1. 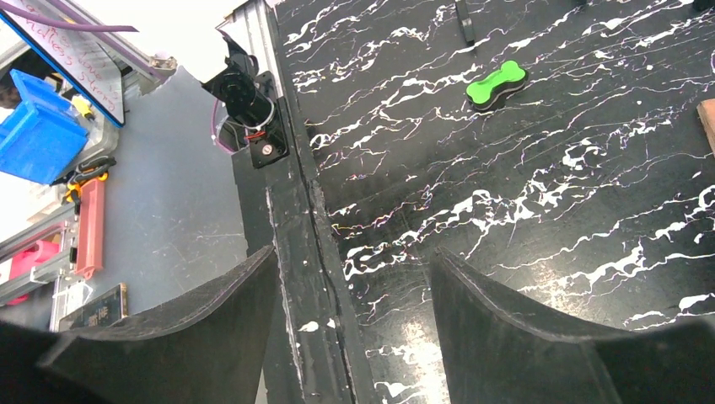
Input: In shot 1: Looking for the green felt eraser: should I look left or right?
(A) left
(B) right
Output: B
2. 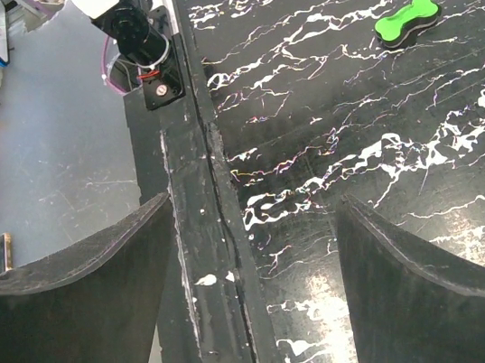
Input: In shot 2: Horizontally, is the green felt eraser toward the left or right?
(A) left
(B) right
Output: B
